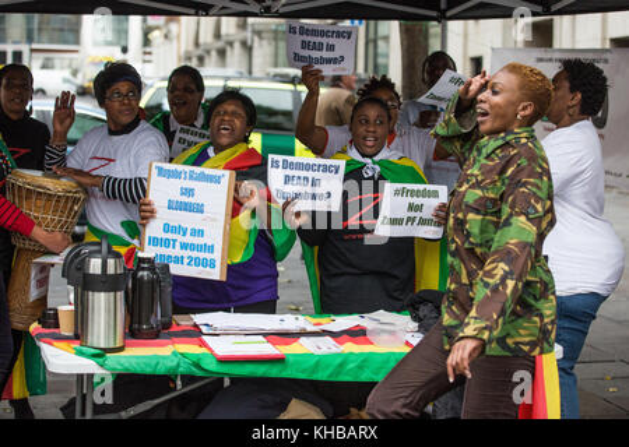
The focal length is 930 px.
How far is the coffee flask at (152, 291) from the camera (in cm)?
373.6
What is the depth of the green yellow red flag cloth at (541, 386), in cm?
337.7
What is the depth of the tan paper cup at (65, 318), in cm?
377.3
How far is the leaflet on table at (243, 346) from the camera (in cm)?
365.4
